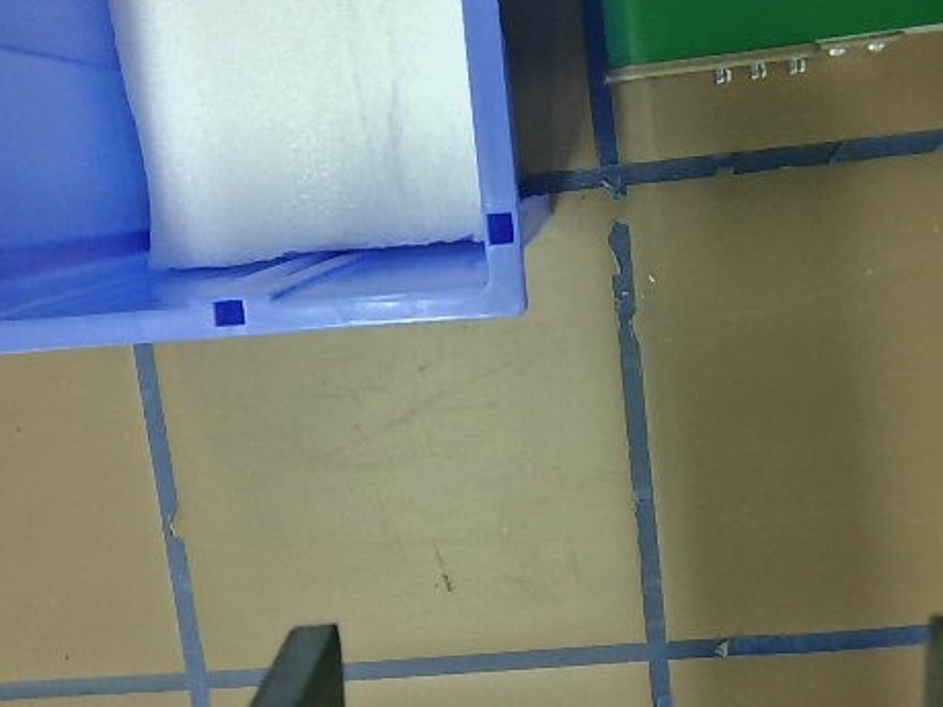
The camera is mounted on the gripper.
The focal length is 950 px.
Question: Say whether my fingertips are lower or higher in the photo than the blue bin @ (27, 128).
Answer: Lower

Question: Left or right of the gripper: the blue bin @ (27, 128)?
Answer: Left

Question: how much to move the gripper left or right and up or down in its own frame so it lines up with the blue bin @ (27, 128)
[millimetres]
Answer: 213 mm left / 100 mm up

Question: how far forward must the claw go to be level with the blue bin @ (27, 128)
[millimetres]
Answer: 212 mm

